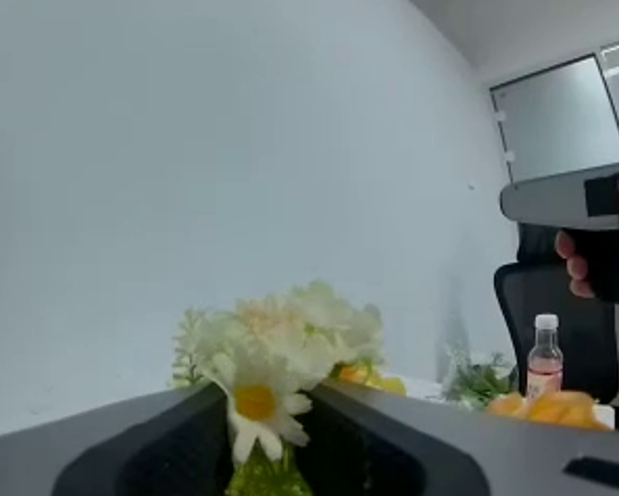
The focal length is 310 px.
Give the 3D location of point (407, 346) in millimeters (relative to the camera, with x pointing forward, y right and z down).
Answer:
(1076, 341, 341)

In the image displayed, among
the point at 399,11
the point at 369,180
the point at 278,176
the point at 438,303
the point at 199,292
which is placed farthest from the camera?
the point at 399,11

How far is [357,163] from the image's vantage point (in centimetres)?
95.1

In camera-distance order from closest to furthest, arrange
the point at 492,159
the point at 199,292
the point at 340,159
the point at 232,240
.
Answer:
the point at 199,292
the point at 232,240
the point at 340,159
the point at 492,159

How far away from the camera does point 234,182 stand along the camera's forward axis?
643 millimetres

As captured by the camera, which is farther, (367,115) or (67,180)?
(367,115)

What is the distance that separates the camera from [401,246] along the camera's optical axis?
108.4 cm

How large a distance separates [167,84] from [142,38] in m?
0.118

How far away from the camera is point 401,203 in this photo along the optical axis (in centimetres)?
111.1

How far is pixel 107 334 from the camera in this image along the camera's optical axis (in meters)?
0.449

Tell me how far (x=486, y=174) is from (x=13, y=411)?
2393mm

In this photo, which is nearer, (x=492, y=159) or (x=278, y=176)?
(x=278, y=176)

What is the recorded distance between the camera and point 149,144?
514mm

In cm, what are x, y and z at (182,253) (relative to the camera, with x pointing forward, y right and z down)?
(55.4, -23.5, 1.2)

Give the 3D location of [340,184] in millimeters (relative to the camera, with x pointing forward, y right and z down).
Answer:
(887, 91, -179)

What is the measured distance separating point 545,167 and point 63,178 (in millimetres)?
2880

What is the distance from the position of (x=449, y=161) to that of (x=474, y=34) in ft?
5.533

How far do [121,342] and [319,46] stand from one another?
38.48 inches

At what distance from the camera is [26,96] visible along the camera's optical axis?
357mm

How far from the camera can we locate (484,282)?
5.556ft

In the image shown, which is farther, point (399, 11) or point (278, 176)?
point (399, 11)

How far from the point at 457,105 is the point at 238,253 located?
5.734ft

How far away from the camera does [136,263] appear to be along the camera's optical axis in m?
0.492
